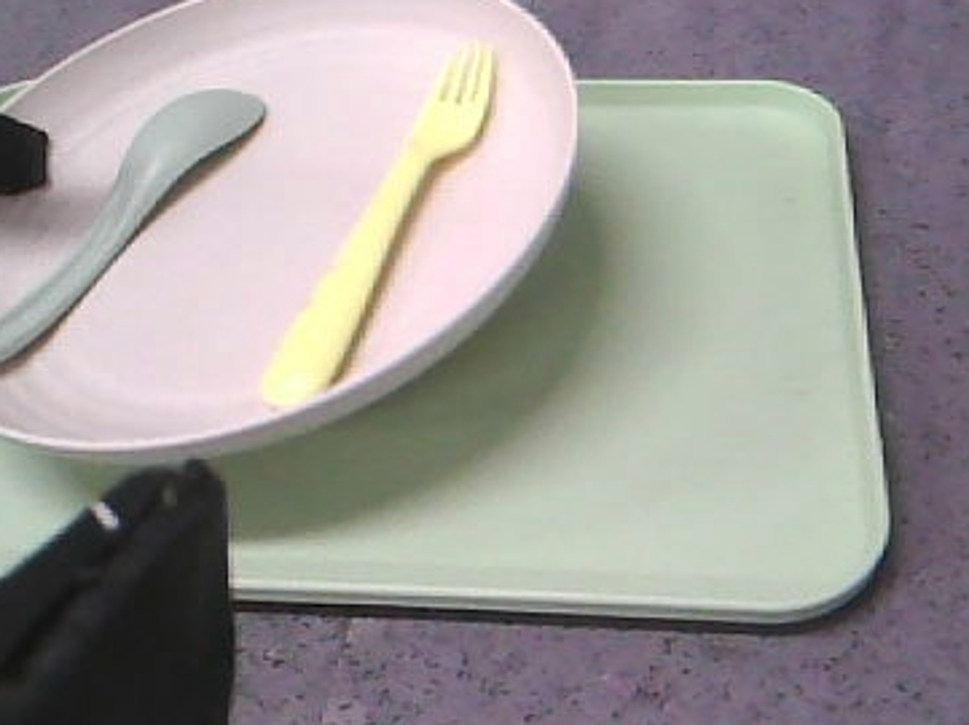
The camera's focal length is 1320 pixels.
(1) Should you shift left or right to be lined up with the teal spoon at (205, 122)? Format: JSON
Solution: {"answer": "left"}
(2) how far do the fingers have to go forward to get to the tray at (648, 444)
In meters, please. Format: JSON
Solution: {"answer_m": 0.254}
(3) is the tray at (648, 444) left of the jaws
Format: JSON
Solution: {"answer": false}
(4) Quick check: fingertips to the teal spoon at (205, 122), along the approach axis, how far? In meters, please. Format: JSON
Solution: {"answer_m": 0.396}
